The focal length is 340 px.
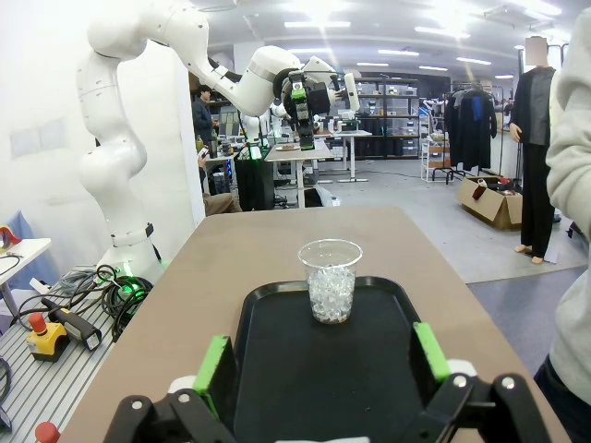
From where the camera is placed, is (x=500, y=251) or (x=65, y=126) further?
(x=500, y=251)

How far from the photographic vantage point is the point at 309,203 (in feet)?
11.774

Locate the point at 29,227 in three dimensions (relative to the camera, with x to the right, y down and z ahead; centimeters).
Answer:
(-181.8, -3.4, 186.0)

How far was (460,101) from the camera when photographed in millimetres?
3572

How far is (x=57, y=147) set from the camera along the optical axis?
1.769 m

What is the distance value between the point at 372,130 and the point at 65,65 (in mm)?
5069

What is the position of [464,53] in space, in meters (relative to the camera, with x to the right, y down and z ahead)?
(3.318, -3.386, 5.166)

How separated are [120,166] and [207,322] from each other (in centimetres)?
46.0

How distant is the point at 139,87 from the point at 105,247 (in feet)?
3.555

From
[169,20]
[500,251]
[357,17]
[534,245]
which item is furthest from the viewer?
[357,17]

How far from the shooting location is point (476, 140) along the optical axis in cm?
361.5

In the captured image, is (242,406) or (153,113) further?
(153,113)

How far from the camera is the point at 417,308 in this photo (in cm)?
47.7

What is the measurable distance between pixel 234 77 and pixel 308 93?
0.829ft

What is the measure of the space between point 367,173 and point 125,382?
200.86 inches

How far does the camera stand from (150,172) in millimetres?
1831

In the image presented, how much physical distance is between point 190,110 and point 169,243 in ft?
2.707

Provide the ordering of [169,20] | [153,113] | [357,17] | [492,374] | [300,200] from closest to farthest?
1. [492,374]
2. [169,20]
3. [153,113]
4. [300,200]
5. [357,17]

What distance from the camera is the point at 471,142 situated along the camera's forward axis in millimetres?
3654

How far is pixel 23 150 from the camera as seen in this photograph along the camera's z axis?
5.775ft

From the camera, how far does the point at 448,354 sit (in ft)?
1.231

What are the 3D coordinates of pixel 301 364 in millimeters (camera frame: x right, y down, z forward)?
(15, 165, 401)

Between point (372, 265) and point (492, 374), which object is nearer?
point (492, 374)
